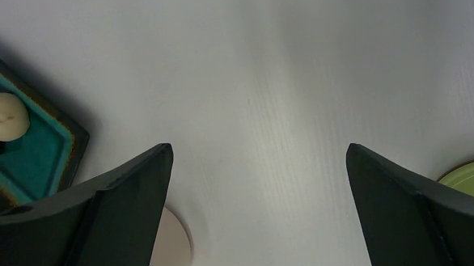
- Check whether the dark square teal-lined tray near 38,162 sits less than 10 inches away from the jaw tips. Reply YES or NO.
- NO
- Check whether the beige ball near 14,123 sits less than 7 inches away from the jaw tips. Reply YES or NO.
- NO
